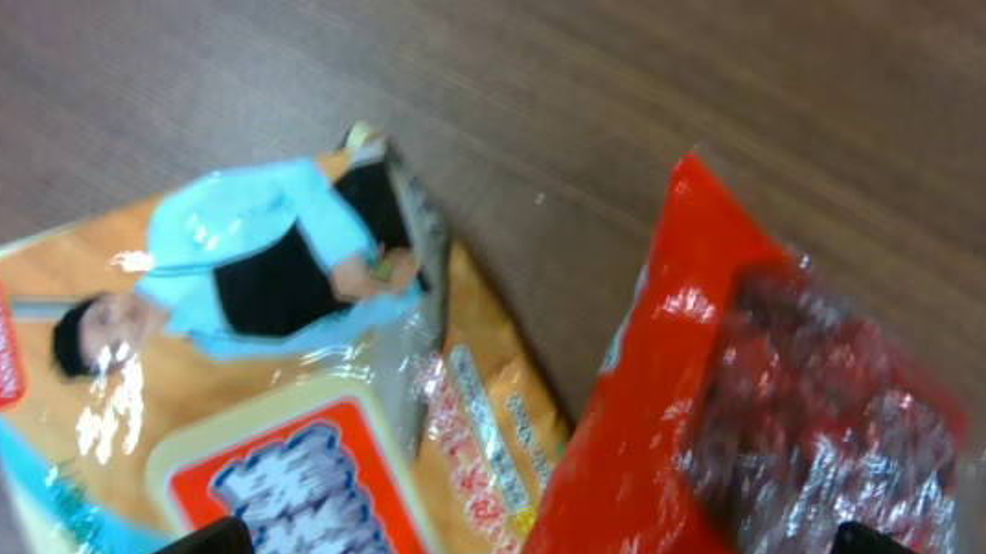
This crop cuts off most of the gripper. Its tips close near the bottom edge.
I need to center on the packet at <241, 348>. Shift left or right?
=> I'd say left.
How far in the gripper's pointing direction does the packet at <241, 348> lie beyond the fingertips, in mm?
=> The packet at <241, 348>: 41 millimetres.
